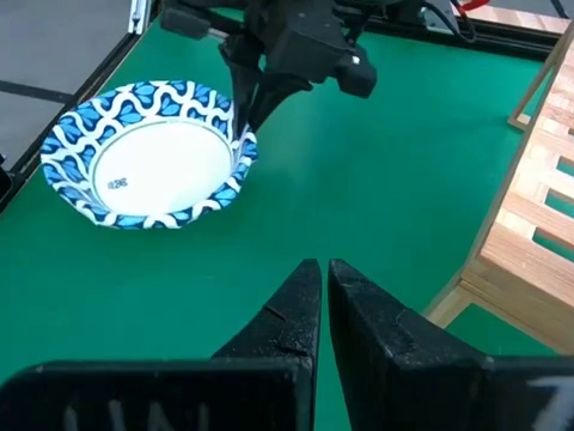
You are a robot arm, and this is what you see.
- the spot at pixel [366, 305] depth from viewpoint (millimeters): 76
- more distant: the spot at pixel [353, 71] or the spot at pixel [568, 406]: spot at pixel [353, 71]
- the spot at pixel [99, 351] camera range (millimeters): 271
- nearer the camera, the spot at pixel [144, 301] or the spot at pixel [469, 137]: spot at pixel [144, 301]
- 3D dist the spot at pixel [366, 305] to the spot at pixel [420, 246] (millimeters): 295
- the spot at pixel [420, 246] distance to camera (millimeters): 351
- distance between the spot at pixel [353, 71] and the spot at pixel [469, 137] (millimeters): 211
